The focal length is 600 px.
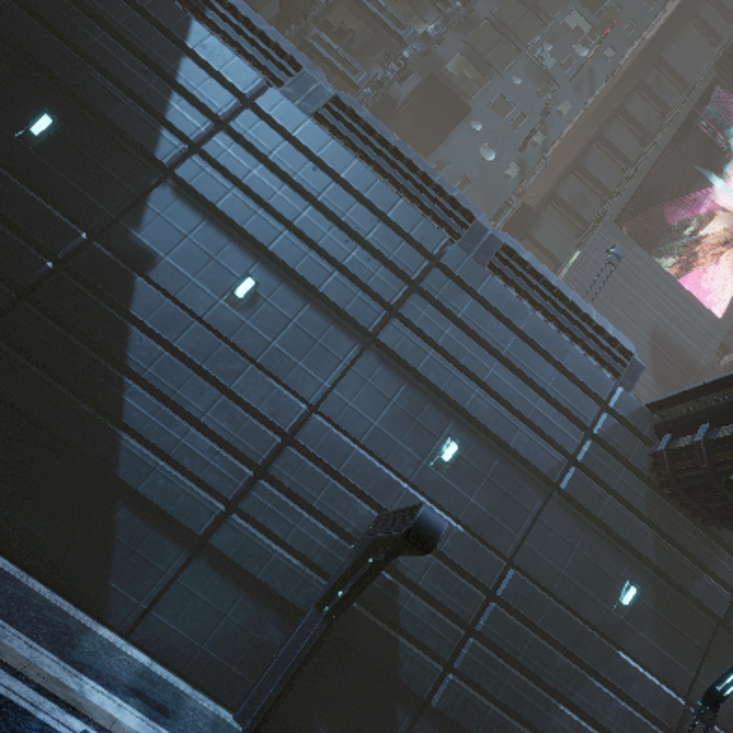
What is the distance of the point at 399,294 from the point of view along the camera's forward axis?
15.1m

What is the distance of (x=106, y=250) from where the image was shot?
14319mm

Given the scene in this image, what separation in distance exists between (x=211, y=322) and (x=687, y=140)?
5992 cm

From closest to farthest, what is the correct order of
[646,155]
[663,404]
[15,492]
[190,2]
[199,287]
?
[15,492]
[199,287]
[663,404]
[190,2]
[646,155]

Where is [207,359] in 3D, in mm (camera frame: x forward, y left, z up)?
(13610, 3403, 68)

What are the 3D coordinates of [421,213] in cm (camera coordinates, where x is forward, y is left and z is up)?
(1646, -157, 406)

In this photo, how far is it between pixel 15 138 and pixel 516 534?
14.4m

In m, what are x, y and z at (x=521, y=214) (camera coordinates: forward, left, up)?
(34.25, -9.04, 8.53)

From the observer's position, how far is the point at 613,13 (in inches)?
1523

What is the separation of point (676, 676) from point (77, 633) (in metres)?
13.8

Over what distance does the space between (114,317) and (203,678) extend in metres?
7.71

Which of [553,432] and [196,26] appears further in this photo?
[196,26]

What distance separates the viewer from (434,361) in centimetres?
1477

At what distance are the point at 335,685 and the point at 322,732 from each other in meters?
0.93

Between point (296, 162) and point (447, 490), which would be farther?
point (296, 162)

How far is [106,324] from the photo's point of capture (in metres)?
13.4

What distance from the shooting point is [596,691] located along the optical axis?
13.1m

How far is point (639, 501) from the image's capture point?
48.8 feet

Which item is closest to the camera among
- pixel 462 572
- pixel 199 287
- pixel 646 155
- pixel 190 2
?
pixel 462 572

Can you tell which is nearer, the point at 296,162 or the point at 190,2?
the point at 296,162

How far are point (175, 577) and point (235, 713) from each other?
297 centimetres

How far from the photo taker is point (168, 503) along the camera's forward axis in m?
12.5

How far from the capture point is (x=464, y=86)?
3416 cm
